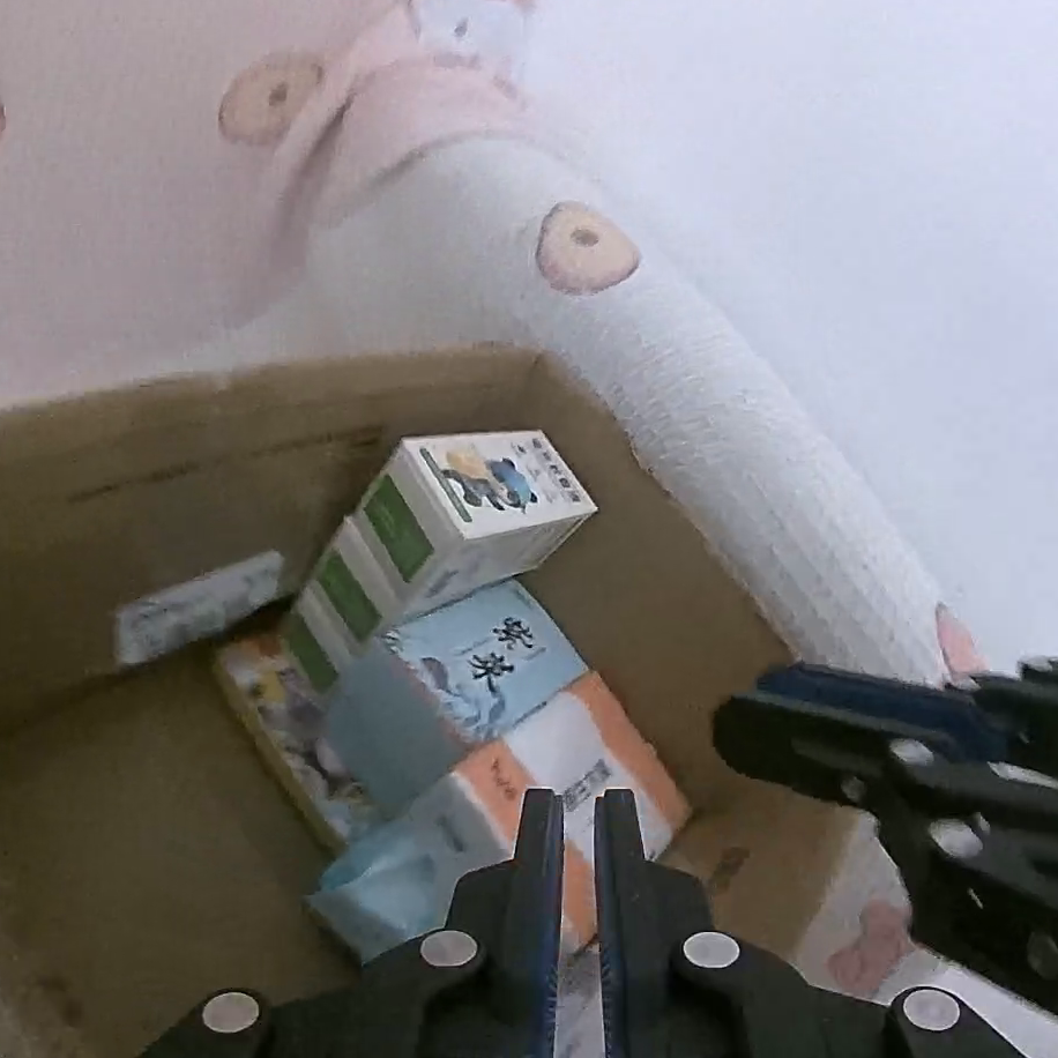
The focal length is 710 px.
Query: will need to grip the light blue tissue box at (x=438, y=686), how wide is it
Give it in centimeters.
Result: Maybe 6 cm.
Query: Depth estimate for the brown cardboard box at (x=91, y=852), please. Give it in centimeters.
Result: Looks like 23 cm.
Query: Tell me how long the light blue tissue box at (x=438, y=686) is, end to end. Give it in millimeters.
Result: Approximately 115 mm.
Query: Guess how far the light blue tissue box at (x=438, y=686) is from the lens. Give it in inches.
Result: Maybe 11 in.
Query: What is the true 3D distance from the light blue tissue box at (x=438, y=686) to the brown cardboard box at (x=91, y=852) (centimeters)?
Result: They're about 17 cm apart.
